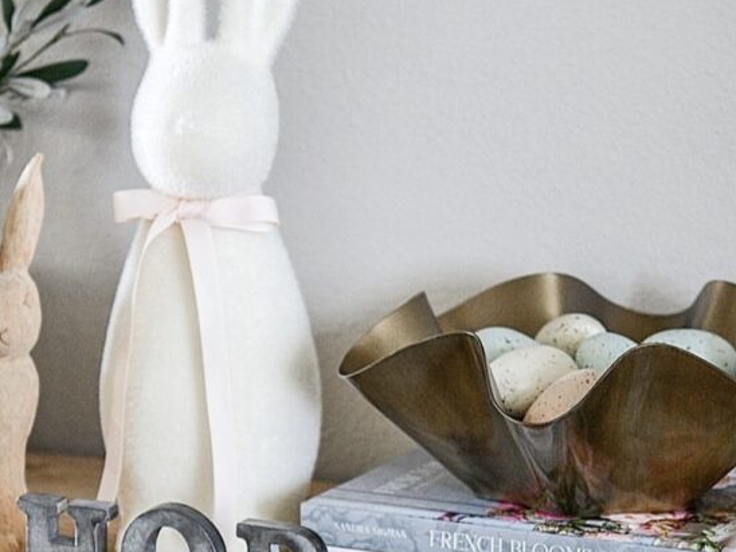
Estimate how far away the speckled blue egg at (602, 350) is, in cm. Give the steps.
Endpoints: (579, 368), (620, 334)
Physical span: about 3.7 cm
Span in the image = sqrt((620 - 579)^2 + (368 - 334)^2) = 53 px
Focal length: about 1680 px
Distance from the camera = focal length * physical span / span in the image = 1680 * 3.7 / 53 = 117.3 cm
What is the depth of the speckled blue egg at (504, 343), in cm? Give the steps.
Endpoints: (485, 357), (532, 338)
Physical span: about 3.6 cm
Span in the image = sqrt((532 - 485)^2 + (357 - 338)^2) = 51 px
Distance from the camera = focal length * physical span / span in the image = 1680 * 3.6 / 51 = 118.6 cm
